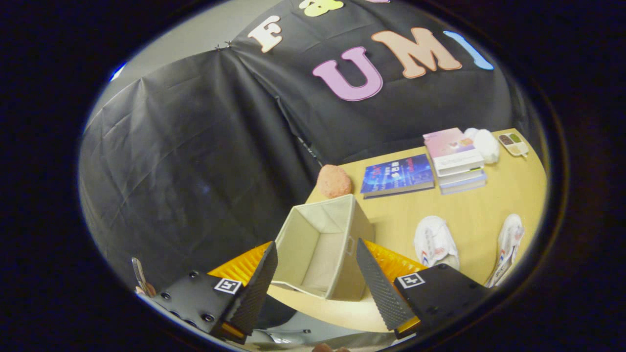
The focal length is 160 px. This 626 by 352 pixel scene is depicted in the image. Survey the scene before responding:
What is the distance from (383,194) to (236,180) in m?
0.628

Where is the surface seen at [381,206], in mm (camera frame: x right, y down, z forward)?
(214, 93, 497)

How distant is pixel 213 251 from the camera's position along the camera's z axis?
0.524 meters

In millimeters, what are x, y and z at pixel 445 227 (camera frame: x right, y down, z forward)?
(284, 116, 258)

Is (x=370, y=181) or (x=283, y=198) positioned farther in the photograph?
(x=283, y=198)

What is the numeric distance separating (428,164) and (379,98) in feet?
1.469

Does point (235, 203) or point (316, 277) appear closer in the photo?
point (316, 277)

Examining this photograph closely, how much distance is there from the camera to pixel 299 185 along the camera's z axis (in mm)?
990

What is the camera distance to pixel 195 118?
0.524 meters

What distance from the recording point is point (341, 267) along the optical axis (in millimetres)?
230

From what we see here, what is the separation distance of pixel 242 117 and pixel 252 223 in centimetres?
62.6

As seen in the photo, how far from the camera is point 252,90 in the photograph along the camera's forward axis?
2.440 feet

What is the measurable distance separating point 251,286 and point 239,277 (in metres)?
0.012

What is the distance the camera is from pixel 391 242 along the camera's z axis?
0.368 m

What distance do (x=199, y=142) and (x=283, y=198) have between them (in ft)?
1.845

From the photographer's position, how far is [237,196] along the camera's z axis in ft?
2.223

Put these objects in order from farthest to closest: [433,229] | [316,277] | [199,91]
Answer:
1. [199,91]
2. [316,277]
3. [433,229]

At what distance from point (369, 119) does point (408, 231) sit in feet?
2.201

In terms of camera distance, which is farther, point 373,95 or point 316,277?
point 373,95

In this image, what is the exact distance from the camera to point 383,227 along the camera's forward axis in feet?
1.398

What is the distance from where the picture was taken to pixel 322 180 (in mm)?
679

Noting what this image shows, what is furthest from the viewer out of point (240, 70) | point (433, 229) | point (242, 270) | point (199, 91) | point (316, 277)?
point (240, 70)

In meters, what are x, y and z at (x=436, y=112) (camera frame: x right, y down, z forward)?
(0.573, -0.386, 0.540)
